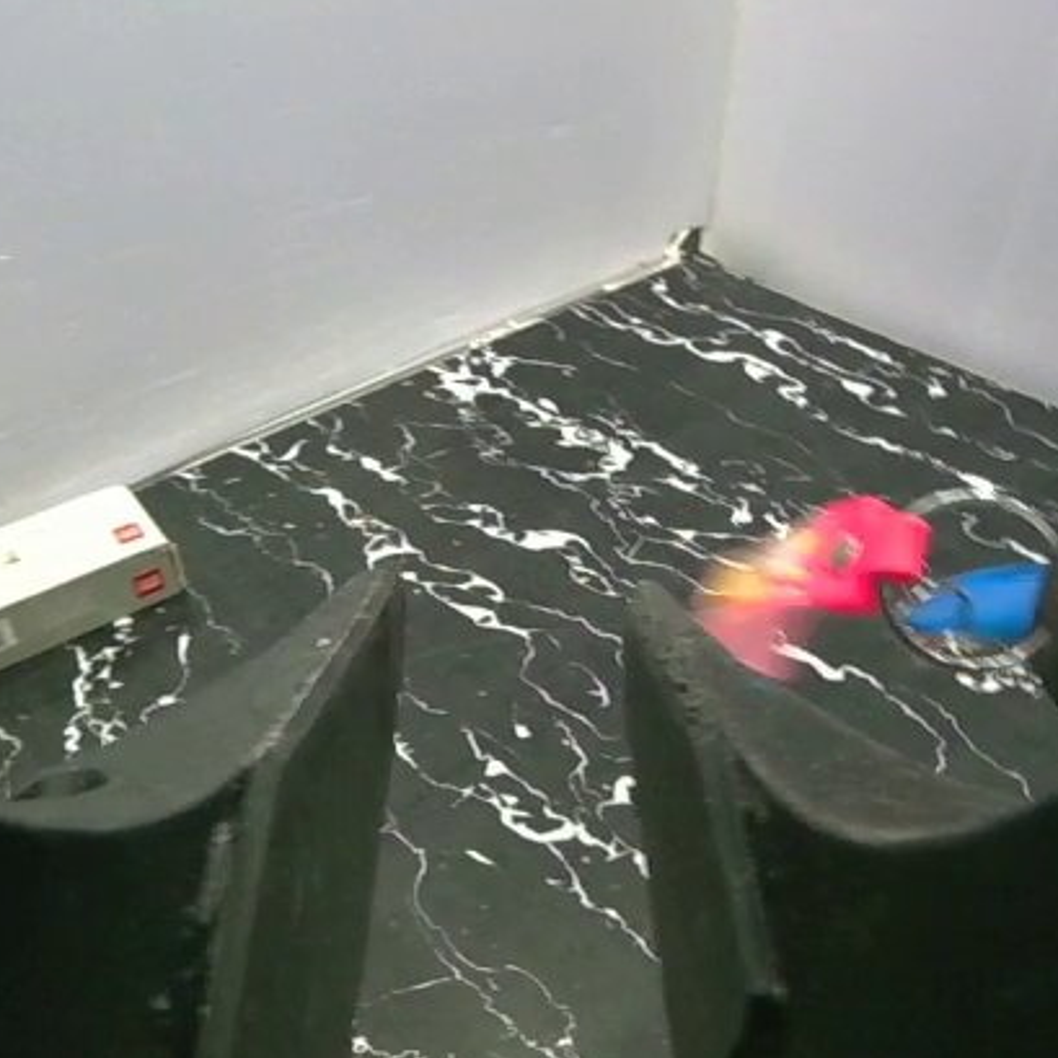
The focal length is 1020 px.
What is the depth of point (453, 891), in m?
0.349
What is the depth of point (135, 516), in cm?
46.5
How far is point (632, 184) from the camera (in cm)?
75.4
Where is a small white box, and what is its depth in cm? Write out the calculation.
Pixel: (76, 567)
Edge pixels: (7, 527), (53, 645)
Size in pixels = sqrt((53 - 7)^2 + (645 - 527)^2) = 127 px
Actual size ≈ 5.8 cm
Distance from the camera = focal length * actual size / size in pixels = 1020 * 5.8 / 127 = 46.6 cm
